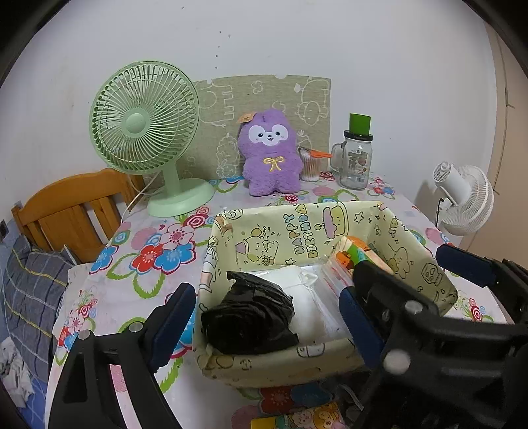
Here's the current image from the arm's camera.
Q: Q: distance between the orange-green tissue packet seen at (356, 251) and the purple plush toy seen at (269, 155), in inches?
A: 12 inches.
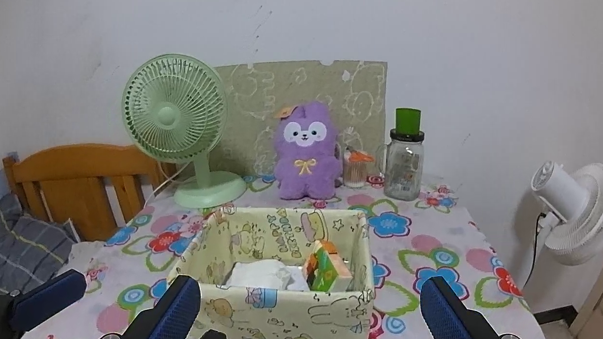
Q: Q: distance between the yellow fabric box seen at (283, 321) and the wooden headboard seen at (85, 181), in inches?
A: 36 inches.
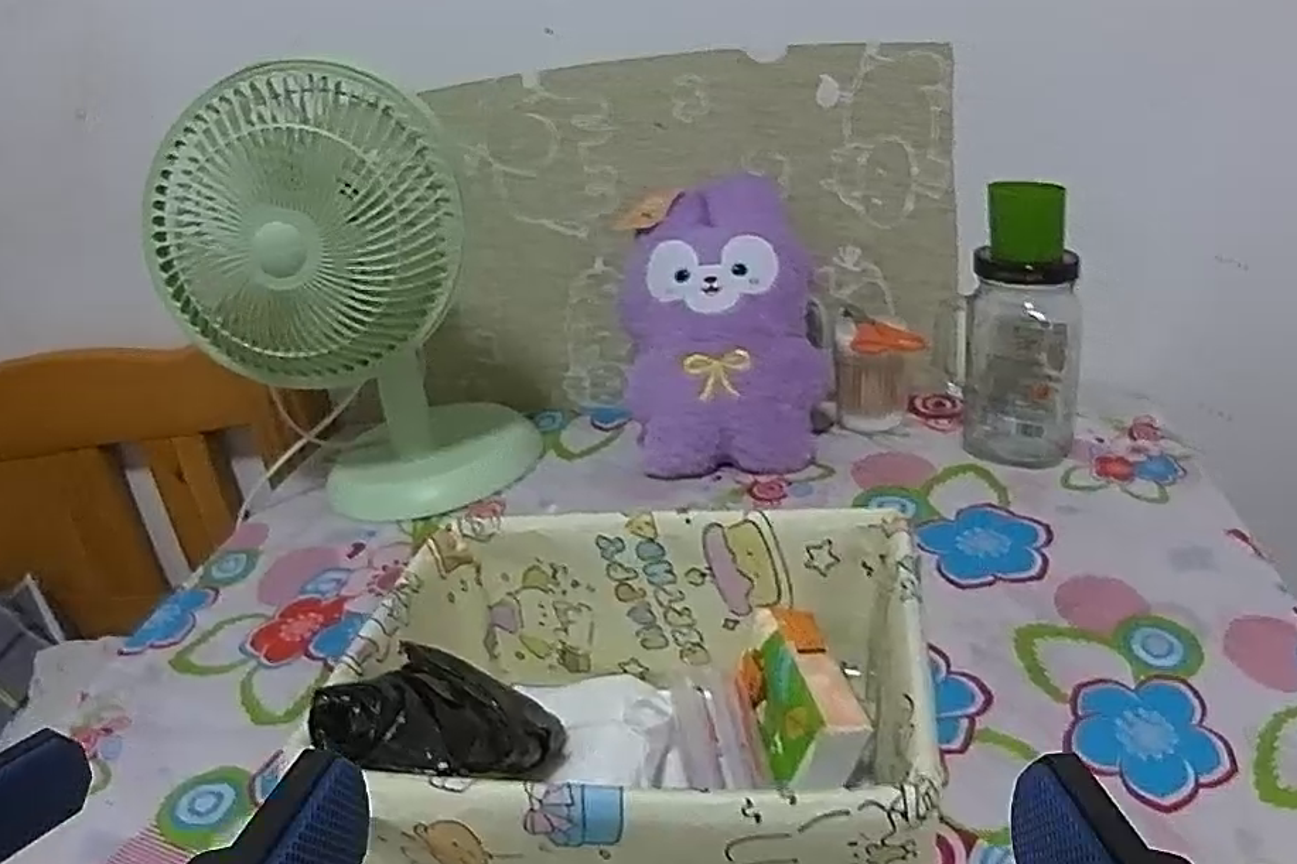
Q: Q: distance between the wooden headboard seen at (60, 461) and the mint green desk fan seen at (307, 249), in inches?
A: 24 inches.
